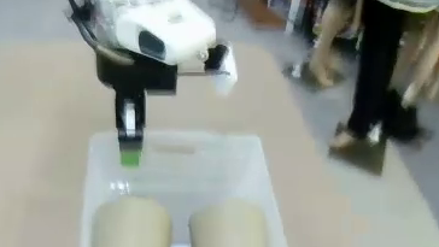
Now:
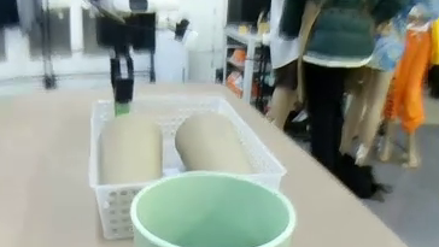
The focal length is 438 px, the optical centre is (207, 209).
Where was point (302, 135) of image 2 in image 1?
[350, 53]
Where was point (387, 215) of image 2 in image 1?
[421, 167]
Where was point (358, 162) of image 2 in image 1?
[405, 102]
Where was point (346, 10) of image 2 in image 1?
out of view
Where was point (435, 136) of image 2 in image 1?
out of view
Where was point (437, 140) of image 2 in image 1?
out of view
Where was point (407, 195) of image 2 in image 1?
out of view
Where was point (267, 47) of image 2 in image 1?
out of view
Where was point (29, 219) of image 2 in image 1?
out of view
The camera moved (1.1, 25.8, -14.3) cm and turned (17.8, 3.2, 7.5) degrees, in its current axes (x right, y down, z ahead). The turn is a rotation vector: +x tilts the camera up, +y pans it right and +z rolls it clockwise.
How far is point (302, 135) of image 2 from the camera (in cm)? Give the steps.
Same point in image 1: (350, 53)
Lens distortion: too large to triangulate
Depth by eye ≈ 304.0 cm
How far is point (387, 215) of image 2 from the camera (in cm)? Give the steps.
Same point in image 1: (421, 167)
Lens distortion: too large to triangulate
Depth by eye ≈ 225.0 cm
